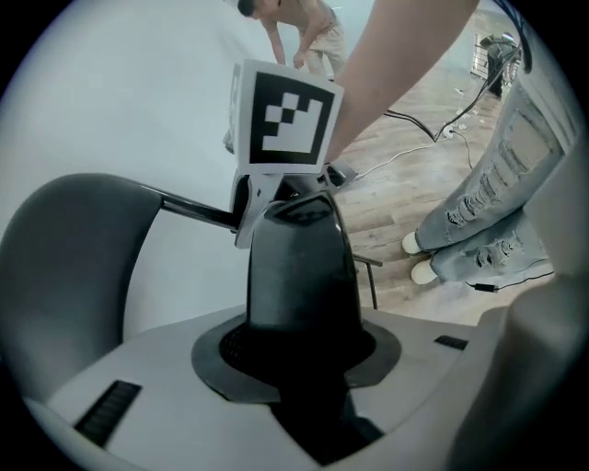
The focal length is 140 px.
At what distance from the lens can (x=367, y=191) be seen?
765mm

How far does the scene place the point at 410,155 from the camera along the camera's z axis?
0.736 meters

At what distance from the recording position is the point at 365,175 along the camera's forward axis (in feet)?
2.662

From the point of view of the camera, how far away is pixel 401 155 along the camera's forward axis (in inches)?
30.14

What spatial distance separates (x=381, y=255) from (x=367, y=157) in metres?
0.705

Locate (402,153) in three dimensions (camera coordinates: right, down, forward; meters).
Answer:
(0.780, -0.586, 0.768)

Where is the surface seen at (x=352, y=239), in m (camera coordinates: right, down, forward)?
(0.309, 0.030, 0.704)

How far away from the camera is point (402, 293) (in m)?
0.517

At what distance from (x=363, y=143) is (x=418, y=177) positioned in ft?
1.653

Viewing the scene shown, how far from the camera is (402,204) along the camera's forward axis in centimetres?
65.8

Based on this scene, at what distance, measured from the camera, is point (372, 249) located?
25.38 inches

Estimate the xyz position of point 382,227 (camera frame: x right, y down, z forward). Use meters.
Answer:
(0.463, -0.033, 0.661)

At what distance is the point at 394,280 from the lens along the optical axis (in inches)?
21.82

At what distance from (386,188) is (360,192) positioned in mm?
163

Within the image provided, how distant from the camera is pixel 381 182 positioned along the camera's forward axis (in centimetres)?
75.3
